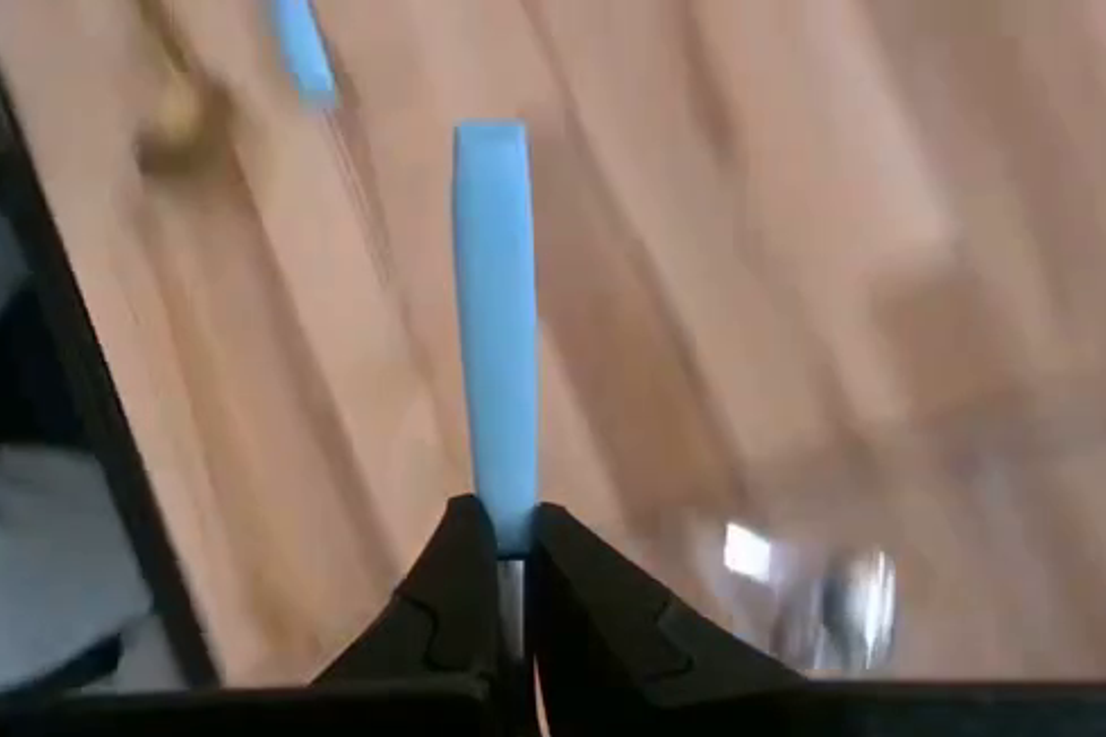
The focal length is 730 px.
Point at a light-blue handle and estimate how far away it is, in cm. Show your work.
Pixel: (491, 202)
Edges: (489, 122), (504, 558)
Size in pixels = √((504 - 489)² + (558 - 122)²) = 436 px
Physical size ≈ 5.3 cm
Distance from the camera = focal length × physical size / size in pixels = 730 × 5.3 / 436 = 8.9 cm
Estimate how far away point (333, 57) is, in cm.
28.7
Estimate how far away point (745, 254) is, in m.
0.247
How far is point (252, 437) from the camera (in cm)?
30.5
